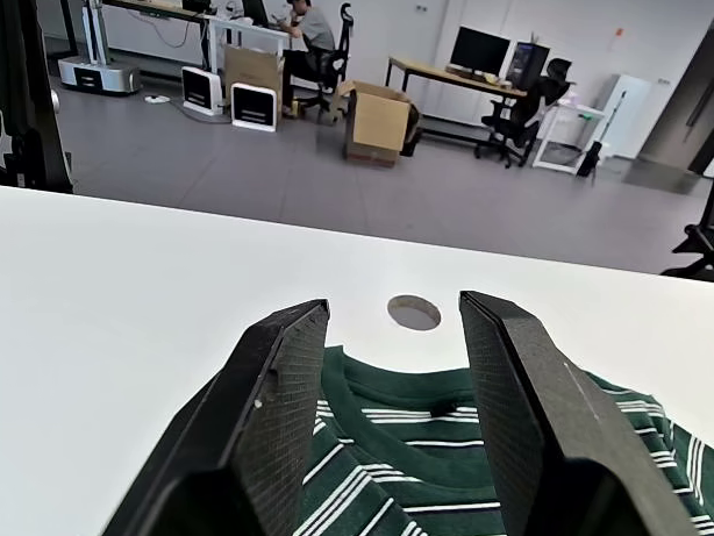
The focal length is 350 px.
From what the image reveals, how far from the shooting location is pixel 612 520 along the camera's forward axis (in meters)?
0.050

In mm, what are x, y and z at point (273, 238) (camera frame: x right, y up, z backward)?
(-91, 31, -393)

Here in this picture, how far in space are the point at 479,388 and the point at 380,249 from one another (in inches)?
13.49

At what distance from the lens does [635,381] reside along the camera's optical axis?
31.6 cm

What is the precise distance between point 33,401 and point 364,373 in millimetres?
203

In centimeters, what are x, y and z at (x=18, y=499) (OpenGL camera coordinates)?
(-16.6, -11.3, -16.8)

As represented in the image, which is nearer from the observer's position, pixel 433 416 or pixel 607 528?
pixel 607 528

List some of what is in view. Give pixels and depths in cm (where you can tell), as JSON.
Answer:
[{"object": "cardboard box", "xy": [378, 123]}, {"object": "collar", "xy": [437, 395], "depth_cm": 25.6}]

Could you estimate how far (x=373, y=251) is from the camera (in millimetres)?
412

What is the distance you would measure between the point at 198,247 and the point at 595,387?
1.185 feet

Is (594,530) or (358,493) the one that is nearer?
(594,530)

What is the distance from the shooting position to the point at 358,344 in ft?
0.966

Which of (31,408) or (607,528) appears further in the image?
(31,408)

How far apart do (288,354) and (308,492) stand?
0.159 m

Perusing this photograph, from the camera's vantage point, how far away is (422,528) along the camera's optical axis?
18.4 centimetres

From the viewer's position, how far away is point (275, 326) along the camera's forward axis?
2.92 inches

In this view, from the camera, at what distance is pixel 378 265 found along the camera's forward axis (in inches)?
15.50

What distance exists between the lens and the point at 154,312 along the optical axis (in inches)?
11.22
